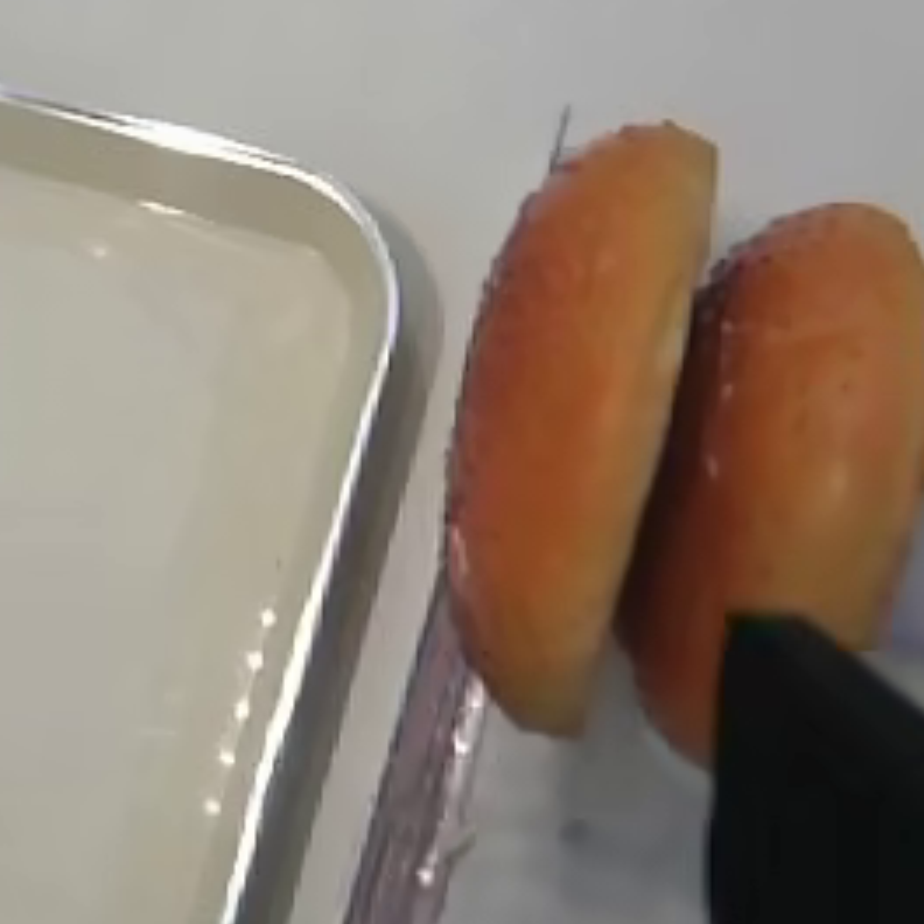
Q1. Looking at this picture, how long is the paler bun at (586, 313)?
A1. 84 mm

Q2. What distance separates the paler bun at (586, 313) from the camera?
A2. 225 mm

